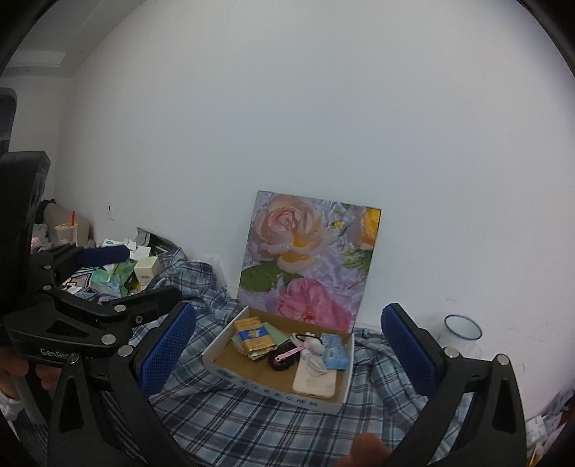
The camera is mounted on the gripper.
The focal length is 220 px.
How far would I have to move to get from the shallow cardboard box at column 216, row 353 to the pink phone case at column 316, row 380 in a straight line, in centimeters? No need to be exact. Number only.

19

Would the crumpled blue plaid cloth at column 251, row 417 be more than 20 cm from the camera in this shot? (Y/N)

Y

Measure how far the white enamel mug at column 461, row 328 and the surface at column 136, row 79 are from each other. (Unit: centimeters) No need to be exact. Number only.

152

Using depth, how far is the floral canvas at column 309, row 258 from the light blue pack at column 335, row 352, in centimeters? No need to be exact. Number only.

21

How far off is the pink phone case at column 316, row 380 from whoever took this picture, in centimeters? No need to be exact. Number only.

32

closer one? the light blue pack at column 335, row 352 / the surface at column 136, row 79

light blue pack at column 335, row 352

